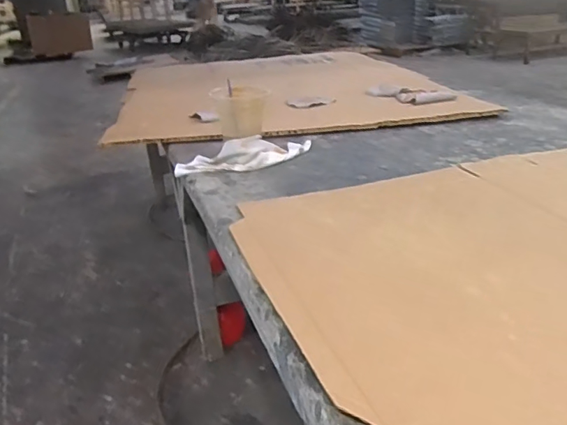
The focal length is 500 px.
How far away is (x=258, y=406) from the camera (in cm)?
120.7

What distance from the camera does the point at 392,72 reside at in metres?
1.580

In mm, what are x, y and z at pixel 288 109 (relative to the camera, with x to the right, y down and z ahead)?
(13, -271, 1306)

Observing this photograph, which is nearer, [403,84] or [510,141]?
[510,141]

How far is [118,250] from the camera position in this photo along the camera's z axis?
194.5 cm

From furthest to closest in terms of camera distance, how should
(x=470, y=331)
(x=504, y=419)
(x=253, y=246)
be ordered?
1. (x=253, y=246)
2. (x=470, y=331)
3. (x=504, y=419)

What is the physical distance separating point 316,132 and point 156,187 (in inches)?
47.46

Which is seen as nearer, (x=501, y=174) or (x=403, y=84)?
(x=501, y=174)

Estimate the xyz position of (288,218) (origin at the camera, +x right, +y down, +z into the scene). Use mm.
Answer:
(7, 8, 713)

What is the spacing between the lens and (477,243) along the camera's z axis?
0.628 m

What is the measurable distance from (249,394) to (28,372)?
25.31 inches

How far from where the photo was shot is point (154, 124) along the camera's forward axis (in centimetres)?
122.3

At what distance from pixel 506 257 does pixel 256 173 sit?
0.461m

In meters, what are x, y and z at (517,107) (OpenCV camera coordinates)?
(0.570, -0.257, 1.216)

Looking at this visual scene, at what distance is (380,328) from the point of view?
19.00 inches

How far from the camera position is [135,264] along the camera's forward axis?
1.824 meters

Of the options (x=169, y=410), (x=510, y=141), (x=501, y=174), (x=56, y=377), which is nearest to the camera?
(x=501, y=174)

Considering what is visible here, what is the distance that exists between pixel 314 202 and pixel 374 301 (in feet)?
0.906

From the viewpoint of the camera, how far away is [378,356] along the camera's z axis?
0.444 m

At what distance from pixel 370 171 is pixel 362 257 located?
319 millimetres

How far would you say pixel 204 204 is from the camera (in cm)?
79.6

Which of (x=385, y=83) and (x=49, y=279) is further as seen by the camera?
(x=49, y=279)

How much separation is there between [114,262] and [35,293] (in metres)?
0.279
